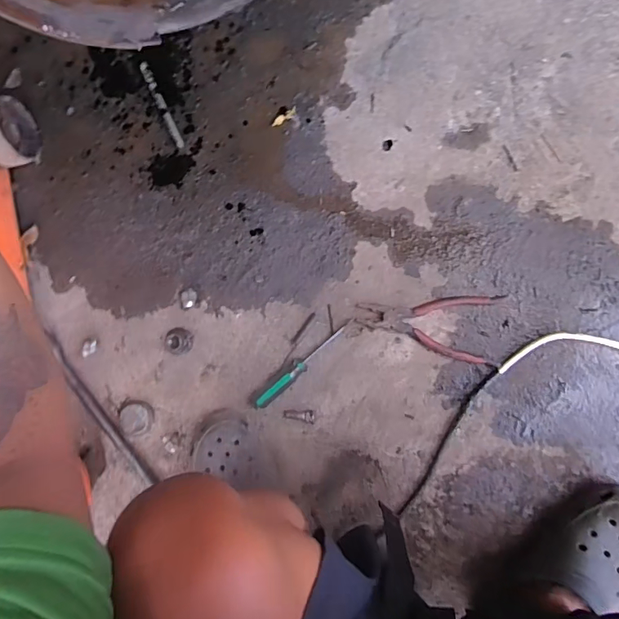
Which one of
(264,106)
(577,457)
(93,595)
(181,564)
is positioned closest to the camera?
(93,595)

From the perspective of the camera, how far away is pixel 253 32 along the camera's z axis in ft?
2.223

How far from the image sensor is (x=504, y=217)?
2.083ft

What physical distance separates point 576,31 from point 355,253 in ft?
1.359

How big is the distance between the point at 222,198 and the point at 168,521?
1.700 ft

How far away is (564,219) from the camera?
0.625 m

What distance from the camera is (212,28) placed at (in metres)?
0.695

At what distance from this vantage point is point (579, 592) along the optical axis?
0.525 m

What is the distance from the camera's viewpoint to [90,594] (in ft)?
0.671

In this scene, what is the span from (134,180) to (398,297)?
1.436 feet

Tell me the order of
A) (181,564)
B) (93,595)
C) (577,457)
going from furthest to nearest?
(577,457) > (181,564) > (93,595)

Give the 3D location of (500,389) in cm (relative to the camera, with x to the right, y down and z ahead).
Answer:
(25.3, 10.6, 62.3)

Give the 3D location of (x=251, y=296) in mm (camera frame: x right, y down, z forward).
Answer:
(-86, -19, 673)

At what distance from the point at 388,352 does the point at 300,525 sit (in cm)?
33.7

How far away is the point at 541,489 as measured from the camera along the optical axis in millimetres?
616

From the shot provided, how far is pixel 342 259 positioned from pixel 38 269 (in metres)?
0.479

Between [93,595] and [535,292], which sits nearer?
[93,595]

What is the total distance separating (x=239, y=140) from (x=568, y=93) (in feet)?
1.498

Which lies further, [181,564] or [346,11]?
[346,11]

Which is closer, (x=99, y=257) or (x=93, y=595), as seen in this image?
(x=93, y=595)

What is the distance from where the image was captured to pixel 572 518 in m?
0.584

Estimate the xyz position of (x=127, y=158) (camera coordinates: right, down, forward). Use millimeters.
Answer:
(-282, -235, 708)

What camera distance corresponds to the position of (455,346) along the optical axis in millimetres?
630
